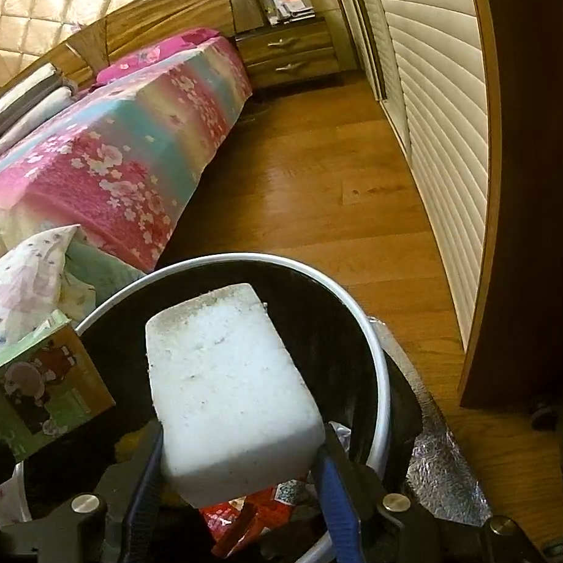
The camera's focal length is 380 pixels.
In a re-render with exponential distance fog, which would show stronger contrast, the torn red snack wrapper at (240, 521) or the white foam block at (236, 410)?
The white foam block.
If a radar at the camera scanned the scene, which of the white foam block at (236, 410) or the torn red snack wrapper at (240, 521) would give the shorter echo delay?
The white foam block.
